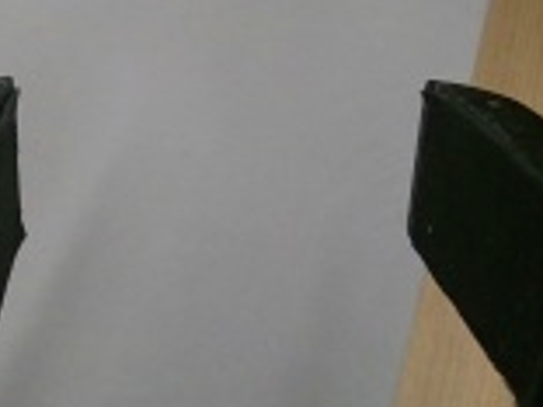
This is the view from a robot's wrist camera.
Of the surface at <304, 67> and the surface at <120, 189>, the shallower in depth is the surface at <120, 189>.
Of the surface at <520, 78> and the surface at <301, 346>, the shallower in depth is the surface at <301, 346>.
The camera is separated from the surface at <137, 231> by 0.19 m.
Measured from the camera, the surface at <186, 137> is 0.20 m away.
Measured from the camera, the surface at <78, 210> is 0.18 m away.
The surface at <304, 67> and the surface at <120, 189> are 0.07 m apart.
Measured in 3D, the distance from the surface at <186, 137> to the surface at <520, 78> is 0.13 m.
